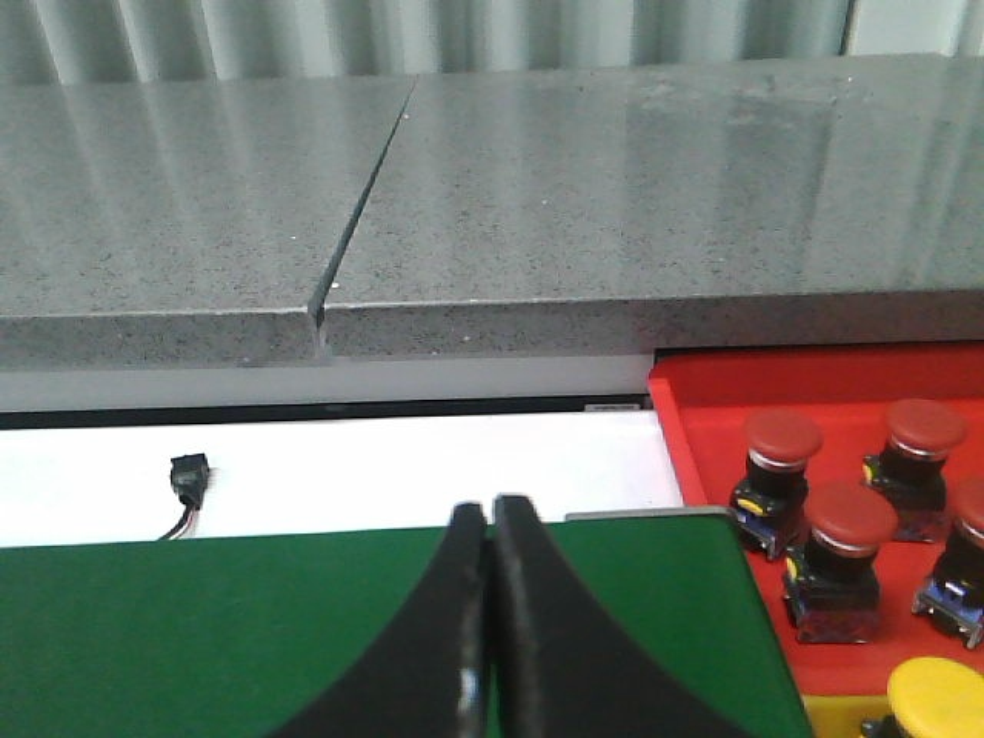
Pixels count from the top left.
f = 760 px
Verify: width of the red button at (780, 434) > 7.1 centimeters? no
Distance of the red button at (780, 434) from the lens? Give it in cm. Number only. 38.2
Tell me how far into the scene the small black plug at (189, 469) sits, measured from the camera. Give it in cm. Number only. 47.9
